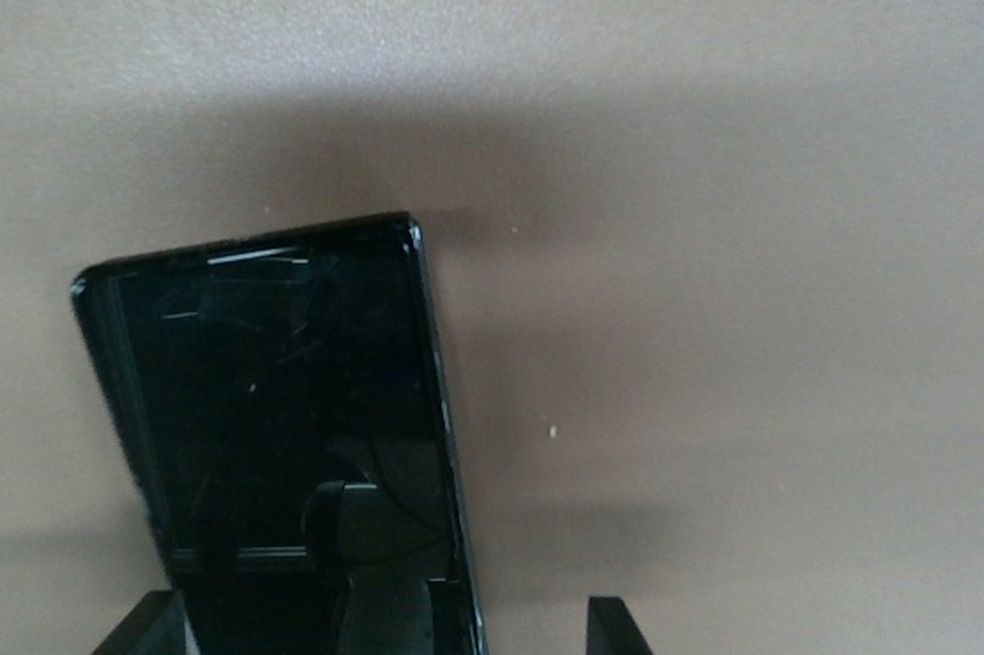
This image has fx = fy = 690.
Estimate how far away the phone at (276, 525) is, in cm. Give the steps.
Actual span ≈ 6.9 cm
Edge pixels: (157, 545), (461, 496)
Apparent span = √((461 - 157)² + (545 - 496)²) = 308 px
Depth = focal length × actual span / apparent span = 690 × 6.9 / 308 = 15.5 cm
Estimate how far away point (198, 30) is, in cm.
12.7
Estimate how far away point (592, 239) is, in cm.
14.4
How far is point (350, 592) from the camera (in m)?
0.159
